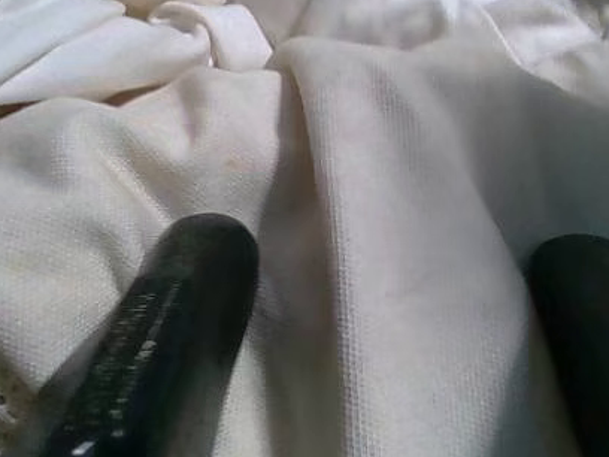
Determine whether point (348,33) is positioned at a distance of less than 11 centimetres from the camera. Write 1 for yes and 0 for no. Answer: 0
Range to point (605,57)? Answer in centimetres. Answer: Roughly 13.2 centimetres.
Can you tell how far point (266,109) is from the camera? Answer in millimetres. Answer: That's 115 millimetres.
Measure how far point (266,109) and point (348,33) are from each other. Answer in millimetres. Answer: Looks like 50 millimetres.
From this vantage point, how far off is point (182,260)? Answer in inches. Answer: Somewhere near 3.6 inches.
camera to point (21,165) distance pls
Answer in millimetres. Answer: Maybe 102 millimetres.
